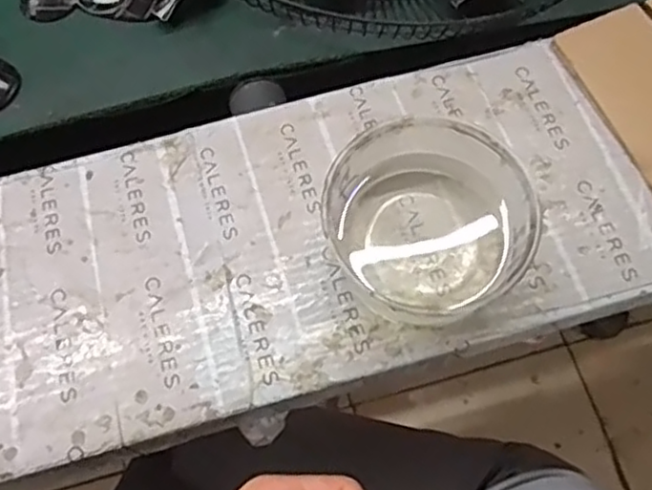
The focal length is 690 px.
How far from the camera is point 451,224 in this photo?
0.433 meters

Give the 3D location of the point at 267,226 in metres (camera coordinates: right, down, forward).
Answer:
(-0.038, -0.012, 0.446)

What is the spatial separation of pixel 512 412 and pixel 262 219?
0.898 meters

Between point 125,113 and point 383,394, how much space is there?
83.6 cm

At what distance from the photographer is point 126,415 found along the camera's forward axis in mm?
404

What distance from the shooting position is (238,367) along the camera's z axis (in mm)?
414

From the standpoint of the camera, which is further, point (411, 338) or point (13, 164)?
point (13, 164)

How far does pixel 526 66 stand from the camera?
19.21 inches

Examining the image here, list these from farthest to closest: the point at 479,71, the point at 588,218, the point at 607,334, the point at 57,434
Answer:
the point at 607,334, the point at 479,71, the point at 588,218, the point at 57,434

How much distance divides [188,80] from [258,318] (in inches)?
7.90

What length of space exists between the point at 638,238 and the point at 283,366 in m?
0.234

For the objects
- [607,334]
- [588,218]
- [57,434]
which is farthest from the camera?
[607,334]

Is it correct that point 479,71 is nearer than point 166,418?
No

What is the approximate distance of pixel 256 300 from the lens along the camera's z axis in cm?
42.9

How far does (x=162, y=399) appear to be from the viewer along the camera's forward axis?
40.8 centimetres

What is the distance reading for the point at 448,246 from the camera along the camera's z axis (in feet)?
1.405

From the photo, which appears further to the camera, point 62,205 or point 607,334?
point 607,334

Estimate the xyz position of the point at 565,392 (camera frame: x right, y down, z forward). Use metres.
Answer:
(0.409, 0.250, 1.209)

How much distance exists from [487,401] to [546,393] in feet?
0.333

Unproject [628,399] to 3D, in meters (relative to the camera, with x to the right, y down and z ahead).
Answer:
(0.523, 0.266, 1.227)

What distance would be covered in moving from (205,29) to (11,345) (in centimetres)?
27.1

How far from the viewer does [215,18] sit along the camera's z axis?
53.4cm

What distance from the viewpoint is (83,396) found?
0.408m
